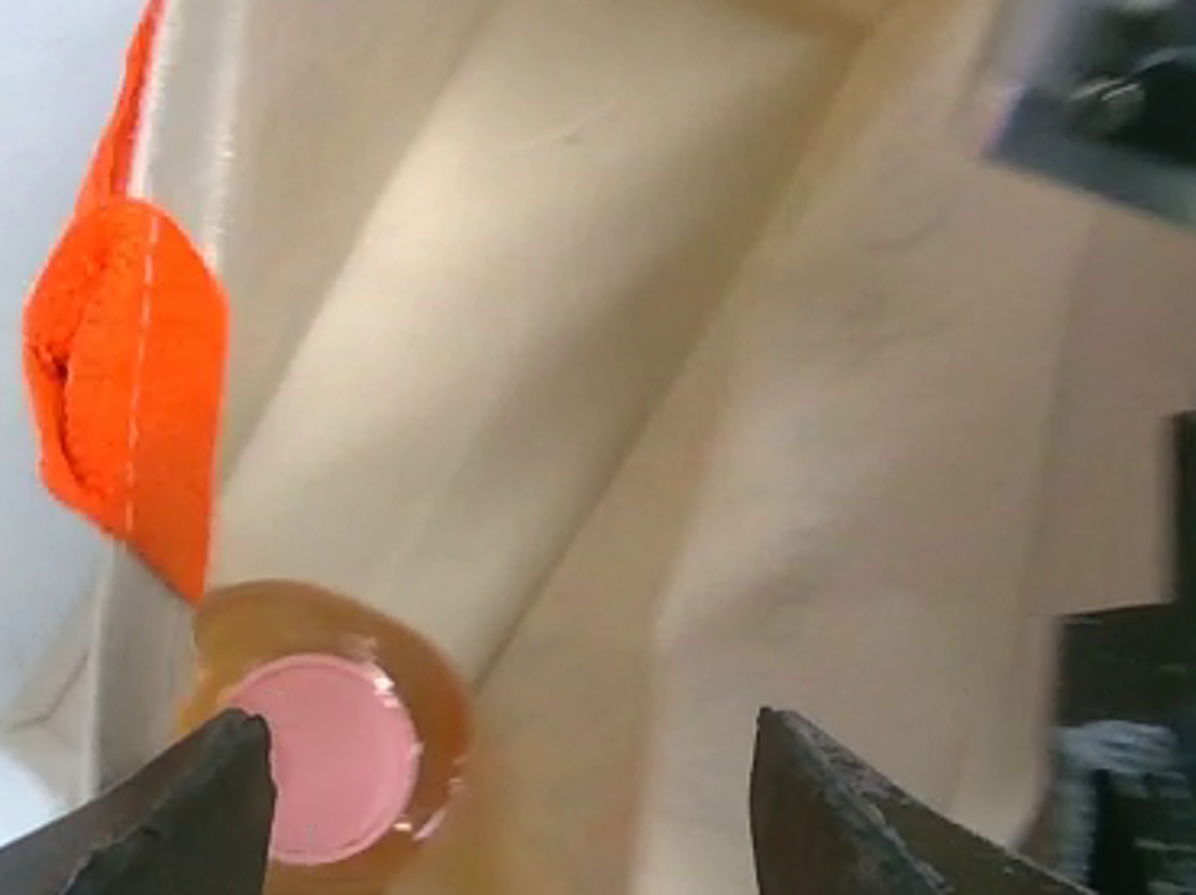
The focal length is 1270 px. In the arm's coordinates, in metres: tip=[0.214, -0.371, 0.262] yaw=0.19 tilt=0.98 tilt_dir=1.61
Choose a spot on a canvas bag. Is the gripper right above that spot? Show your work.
Canvas bag: at (690, 163)
Going straight down, the gripper lands at: (345, 702)
Offset right in the image ≈ 0.113 m
Offset up in the image ≈ 0.183 m
Image right, in the arm's axes = (cos(yaw), sin(yaw)) = (cos(0.19), sin(0.19)) = (0.982, 0.189)
Image up, in the arm's axes = (-sin(yaw), cos(yaw)) = (-0.189, 0.982)
Move = offset right · image right + offset up · image up = 0.113 · (0.982, 0.189) + 0.183 · (-0.189, 0.982) = (0.076, 0.201) m
New position = tip + move = (0.214, -0.371) + (0.076, 0.201) = (0.290, -0.170) m
Length of the move = √(0.076² + 0.201²) = 0.215 m
Lined up (within 0.02 m)? 0.215 ≥ 0.02, so no
